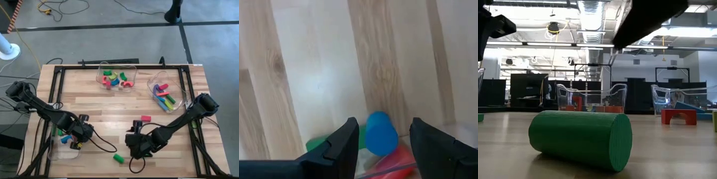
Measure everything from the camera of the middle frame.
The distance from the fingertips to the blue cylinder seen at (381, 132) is 43 millimetres.
